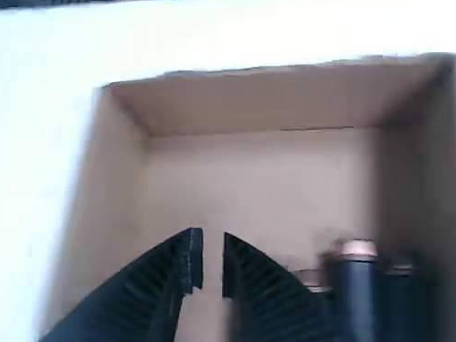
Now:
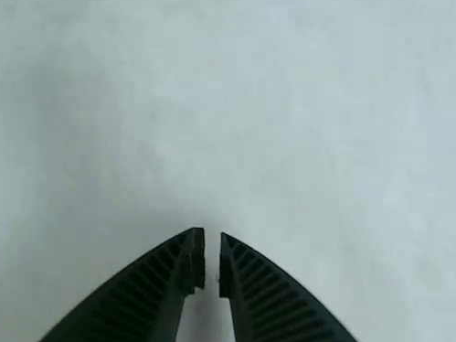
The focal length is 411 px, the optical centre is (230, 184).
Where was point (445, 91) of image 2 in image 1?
out of view
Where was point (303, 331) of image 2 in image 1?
on the gripper
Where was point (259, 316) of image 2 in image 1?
on the gripper
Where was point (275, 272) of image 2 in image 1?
on the gripper
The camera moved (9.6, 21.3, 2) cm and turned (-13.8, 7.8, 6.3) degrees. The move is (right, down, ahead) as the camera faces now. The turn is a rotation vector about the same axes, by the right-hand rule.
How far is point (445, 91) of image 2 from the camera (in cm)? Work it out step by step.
Same point in image 1: out of view, so can't triangulate
Depth ≈ 13.2 cm
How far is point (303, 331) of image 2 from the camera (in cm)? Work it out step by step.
Same point in image 1: it moves with the camera, so can't triangulate
Depth ≈ 9.1 cm
